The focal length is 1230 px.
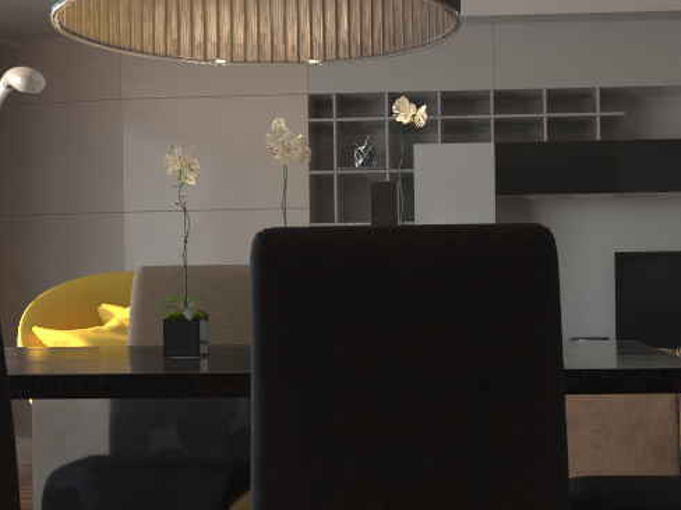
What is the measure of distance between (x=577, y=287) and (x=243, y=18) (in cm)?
558

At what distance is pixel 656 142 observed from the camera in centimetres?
728

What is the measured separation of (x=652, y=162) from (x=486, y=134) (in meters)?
1.08

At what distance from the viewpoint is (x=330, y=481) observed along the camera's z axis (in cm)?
152

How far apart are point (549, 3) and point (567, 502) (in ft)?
19.8

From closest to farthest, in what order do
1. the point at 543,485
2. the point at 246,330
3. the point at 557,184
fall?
the point at 543,485
the point at 246,330
the point at 557,184

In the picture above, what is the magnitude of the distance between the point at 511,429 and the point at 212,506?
3.50 feet

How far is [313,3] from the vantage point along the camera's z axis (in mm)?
2295

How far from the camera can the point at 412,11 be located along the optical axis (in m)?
2.36

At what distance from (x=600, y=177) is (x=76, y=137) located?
128 inches

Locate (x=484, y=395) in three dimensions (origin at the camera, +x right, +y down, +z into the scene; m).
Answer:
(0.18, 0.17, 1.48)

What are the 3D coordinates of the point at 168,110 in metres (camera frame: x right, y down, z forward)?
(-1.05, -0.88, 7.66)

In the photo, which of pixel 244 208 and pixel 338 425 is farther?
pixel 244 208

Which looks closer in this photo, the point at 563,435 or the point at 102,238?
the point at 563,435

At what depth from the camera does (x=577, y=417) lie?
157 inches

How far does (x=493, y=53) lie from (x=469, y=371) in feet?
20.1

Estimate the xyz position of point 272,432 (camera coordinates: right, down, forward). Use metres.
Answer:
(-0.08, 0.22, 1.53)

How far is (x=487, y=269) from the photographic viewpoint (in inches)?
57.4

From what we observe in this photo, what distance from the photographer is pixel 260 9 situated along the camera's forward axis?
2341 millimetres

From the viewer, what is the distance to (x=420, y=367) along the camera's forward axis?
1487 millimetres

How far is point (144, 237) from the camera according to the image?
7.66 metres

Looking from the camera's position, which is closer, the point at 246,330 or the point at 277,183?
the point at 246,330

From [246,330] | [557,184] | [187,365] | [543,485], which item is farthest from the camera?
[557,184]
